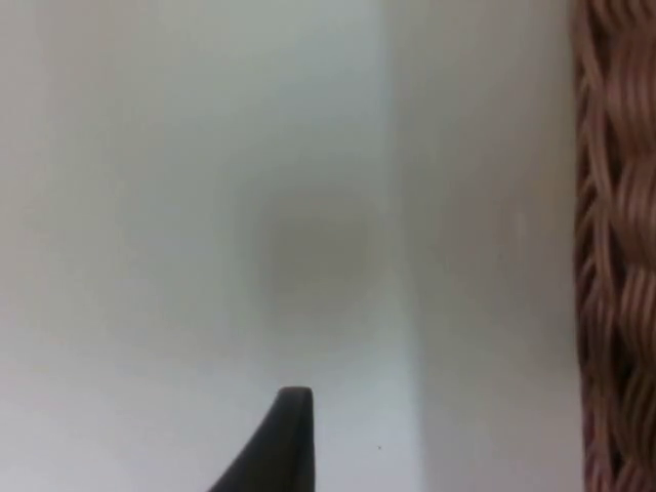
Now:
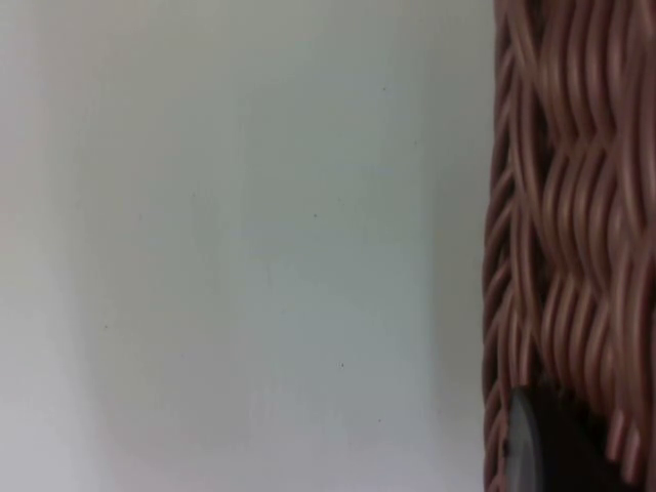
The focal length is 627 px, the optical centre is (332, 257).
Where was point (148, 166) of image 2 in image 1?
[439, 216]
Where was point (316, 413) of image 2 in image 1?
out of view
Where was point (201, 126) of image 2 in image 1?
[515, 152]
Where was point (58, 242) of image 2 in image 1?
[320, 331]
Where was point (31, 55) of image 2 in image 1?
[289, 61]
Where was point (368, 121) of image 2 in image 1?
out of view
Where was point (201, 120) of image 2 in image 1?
[516, 143]
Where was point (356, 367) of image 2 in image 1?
out of view
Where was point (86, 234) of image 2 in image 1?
[355, 318]
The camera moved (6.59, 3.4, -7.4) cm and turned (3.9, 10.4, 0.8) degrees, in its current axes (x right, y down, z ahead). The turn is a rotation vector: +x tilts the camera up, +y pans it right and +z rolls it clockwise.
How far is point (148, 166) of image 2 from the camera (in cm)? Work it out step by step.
Same point in image 1: (439, 216)
Lens distortion: small
With the camera's turn undone = (439, 216) rotated by (-3.9, -10.4, -0.8) degrees = (324, 258)
Parallax in x = 324 - 148 = 176 px
Pixels from centre = 324 - 332 = -8 px
Depth = (focal length * move right - pixels from centre * move ahead) / parallax = (627 * 6.59 - (-8) * (-7.4)) / 176 = (4131.93 - 59.2) / 176 = 4072.73 / 176 = 23.1 cm
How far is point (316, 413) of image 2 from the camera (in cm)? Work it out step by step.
Same point in image 1: out of view, so can't triangulate
Estimated depth ~ 26.9 cm
